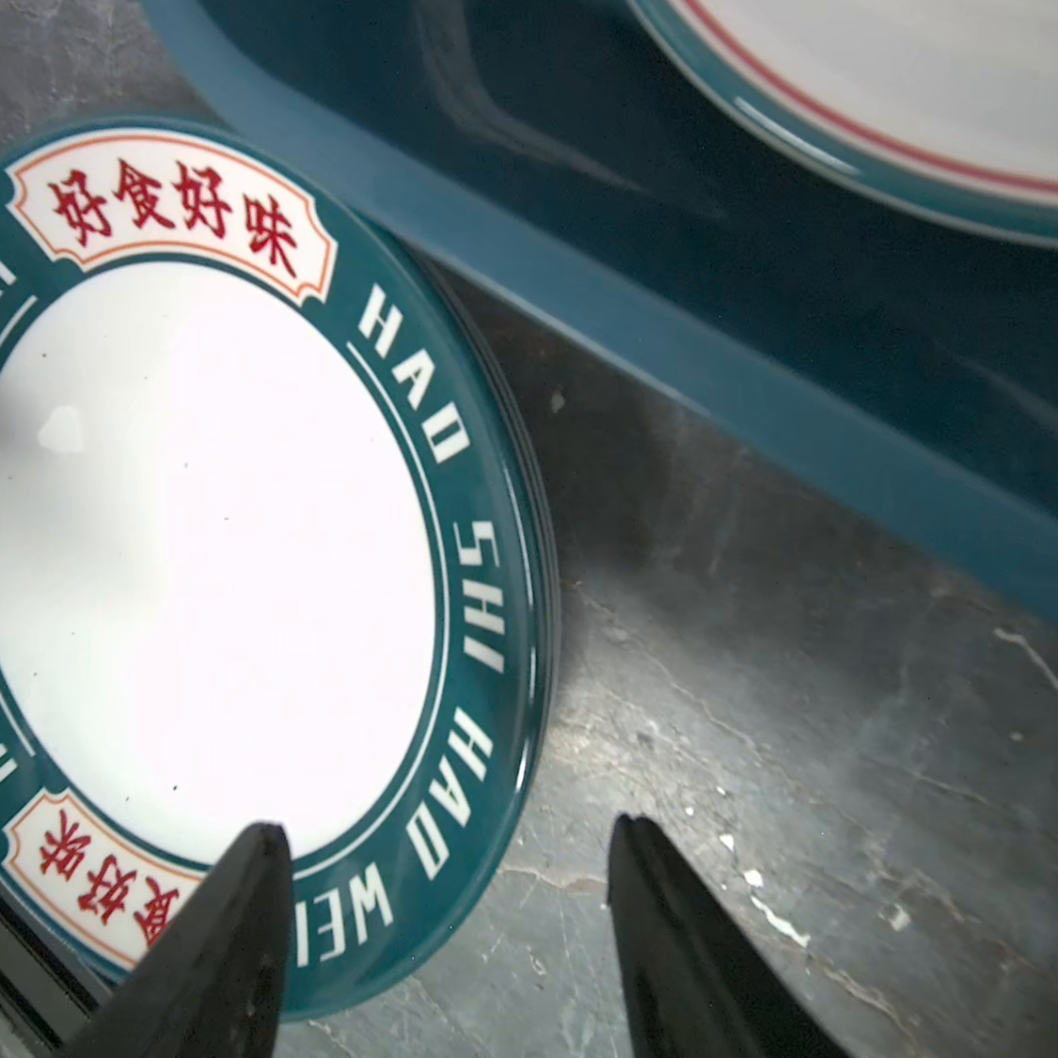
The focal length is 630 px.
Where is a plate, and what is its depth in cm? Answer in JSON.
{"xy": [207, 523], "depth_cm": 16.7}
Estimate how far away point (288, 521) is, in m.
0.157
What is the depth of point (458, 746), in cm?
13.4
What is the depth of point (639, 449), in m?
0.140
